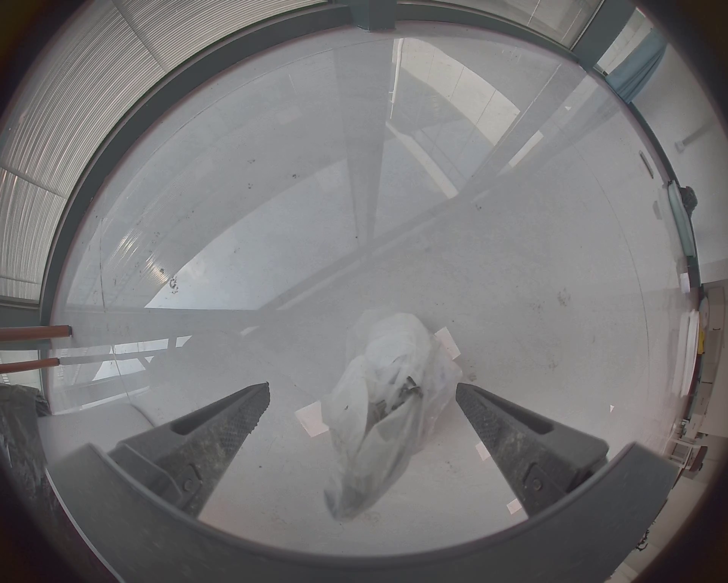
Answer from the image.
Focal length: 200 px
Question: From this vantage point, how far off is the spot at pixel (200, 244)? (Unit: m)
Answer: The distance between the lens and the spot at pixel (200, 244) is 0.170 m.

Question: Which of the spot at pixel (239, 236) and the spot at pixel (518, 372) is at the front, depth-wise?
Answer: Measured from the camera, the closer of the spot at pixel (239, 236) and the spot at pixel (518, 372) is the spot at pixel (518, 372).

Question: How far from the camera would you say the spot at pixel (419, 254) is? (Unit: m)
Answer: In camera coordinates, the spot at pixel (419, 254) has a depth of 0.158 m.

